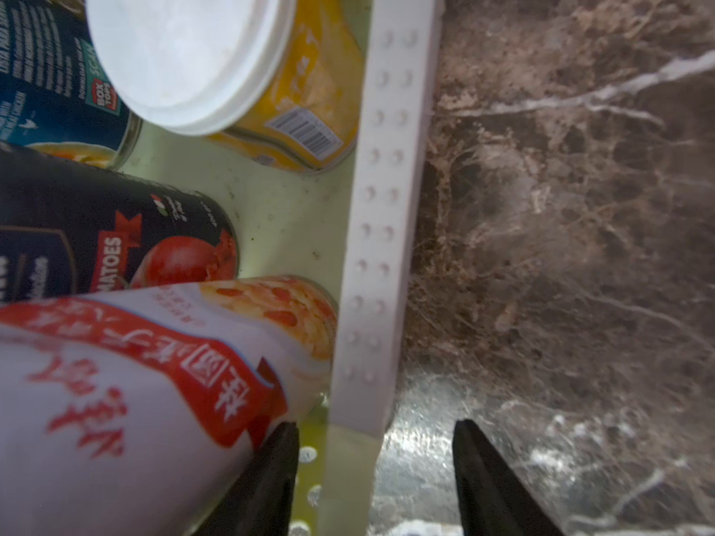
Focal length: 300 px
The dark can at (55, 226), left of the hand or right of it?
left
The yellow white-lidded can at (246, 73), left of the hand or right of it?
left
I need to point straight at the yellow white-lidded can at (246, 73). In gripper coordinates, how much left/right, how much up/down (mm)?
left 33 millimeters / up 95 millimeters
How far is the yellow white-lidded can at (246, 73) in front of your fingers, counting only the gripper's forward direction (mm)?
27 millimeters
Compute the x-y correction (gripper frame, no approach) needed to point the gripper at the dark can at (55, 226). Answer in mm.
left 93 millimeters / up 59 millimeters
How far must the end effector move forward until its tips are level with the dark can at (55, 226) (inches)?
0.8 inches
